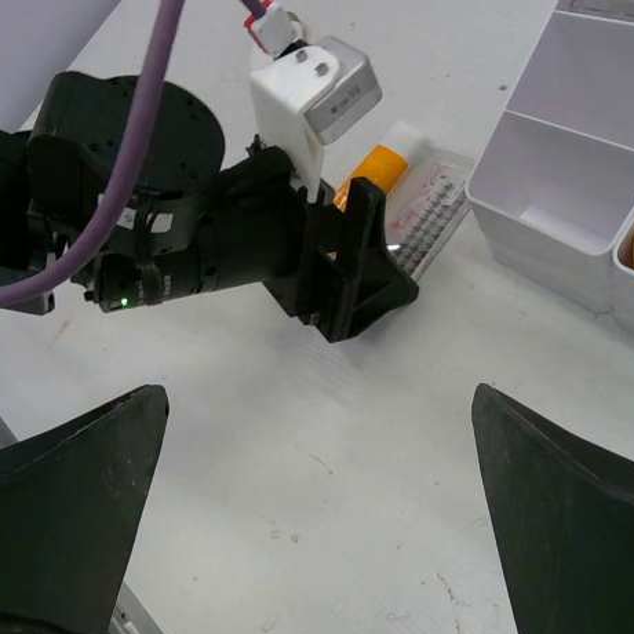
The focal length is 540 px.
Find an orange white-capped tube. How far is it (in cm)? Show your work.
Location: (404, 145)
Edges: (367, 158), (395, 185)
Apparent span = sqrt((395 - 367)**2 + (185 - 158)**2) = 39 px
Real span ~ 3.1 cm
Distance = focal length * real span / apparent span = 540 * 3.1 / 39 = 42.9 cm
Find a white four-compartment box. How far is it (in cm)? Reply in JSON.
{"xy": [622, 124], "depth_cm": 31.1}
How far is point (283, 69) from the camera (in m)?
0.27
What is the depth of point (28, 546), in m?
0.09
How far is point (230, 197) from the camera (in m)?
0.29
